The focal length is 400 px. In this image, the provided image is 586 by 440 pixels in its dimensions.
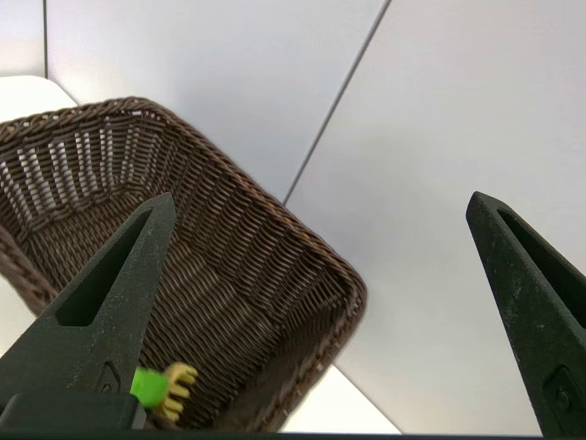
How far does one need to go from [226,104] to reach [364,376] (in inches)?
11.01

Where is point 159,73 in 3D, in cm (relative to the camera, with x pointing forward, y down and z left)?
(38.9, -14.5, 13.3)

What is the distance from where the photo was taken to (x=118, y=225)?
38.3 centimetres

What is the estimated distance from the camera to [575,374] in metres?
0.073

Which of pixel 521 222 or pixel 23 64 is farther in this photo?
pixel 23 64

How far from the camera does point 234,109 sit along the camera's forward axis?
1.129ft

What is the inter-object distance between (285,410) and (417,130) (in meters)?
0.190

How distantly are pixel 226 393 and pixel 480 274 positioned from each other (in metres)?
0.211

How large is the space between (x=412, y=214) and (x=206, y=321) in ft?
0.657

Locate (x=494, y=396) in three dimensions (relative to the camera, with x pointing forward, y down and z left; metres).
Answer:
(0.294, 0.131, -0.149)

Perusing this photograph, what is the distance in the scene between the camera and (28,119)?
1.009 ft

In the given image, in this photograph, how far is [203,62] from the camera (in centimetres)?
34.7

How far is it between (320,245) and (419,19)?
0.178 meters

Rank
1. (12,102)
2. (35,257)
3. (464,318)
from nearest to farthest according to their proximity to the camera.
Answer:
(464,318) < (35,257) < (12,102)

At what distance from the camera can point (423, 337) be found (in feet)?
1.029

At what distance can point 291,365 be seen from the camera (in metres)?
0.263

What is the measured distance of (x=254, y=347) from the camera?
35.1cm

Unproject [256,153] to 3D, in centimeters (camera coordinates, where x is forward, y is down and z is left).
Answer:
(34.9, -5.8, 3.3)

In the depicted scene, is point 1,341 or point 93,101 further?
point 93,101

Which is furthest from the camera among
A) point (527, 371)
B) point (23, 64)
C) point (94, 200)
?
point (23, 64)

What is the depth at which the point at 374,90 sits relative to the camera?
0.864 feet

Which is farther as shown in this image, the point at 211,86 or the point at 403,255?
the point at 211,86

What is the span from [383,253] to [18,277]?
24.3cm
